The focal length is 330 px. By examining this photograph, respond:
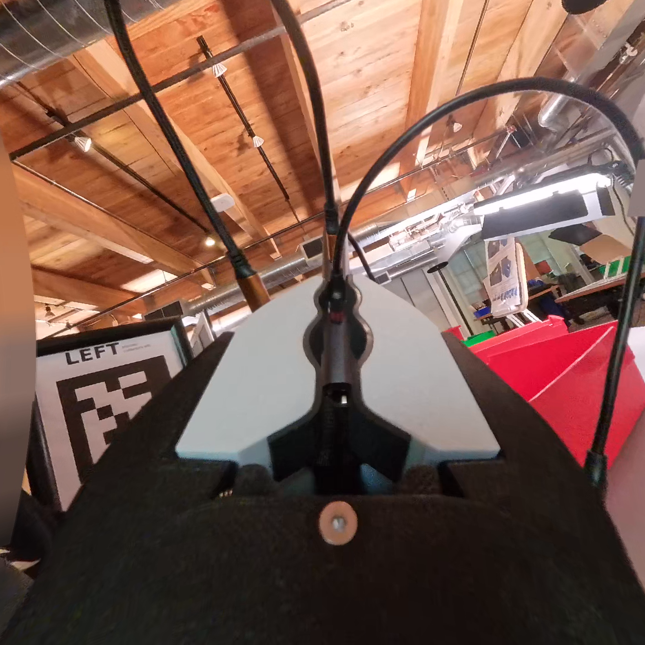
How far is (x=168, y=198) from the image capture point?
3.699 m

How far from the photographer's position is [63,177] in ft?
9.751

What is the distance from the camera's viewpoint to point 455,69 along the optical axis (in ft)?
11.153

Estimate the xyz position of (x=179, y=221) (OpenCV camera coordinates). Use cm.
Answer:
(-181.4, -131.8, 419.2)

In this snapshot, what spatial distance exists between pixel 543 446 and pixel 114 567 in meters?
0.075

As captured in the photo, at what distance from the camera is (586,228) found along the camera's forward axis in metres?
2.333

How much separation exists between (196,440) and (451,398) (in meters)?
0.055

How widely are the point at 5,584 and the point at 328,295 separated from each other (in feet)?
0.938

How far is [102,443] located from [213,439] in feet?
1.859

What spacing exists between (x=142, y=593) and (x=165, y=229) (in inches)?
190.29

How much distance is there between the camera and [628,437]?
0.356 meters

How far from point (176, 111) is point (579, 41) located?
3.864 metres

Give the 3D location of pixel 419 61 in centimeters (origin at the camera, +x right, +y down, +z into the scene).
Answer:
(95.9, -260.0, 300.9)

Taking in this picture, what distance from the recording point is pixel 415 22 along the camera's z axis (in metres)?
2.679

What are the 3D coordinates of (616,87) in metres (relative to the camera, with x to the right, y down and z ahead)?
(3.690, -2.964, 3.713)

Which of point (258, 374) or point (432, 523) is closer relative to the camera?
point (432, 523)

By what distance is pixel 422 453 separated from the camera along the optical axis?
0.216 ft

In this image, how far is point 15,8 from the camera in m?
1.273

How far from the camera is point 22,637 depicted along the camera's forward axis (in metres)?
0.047

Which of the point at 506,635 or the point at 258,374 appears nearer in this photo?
the point at 506,635
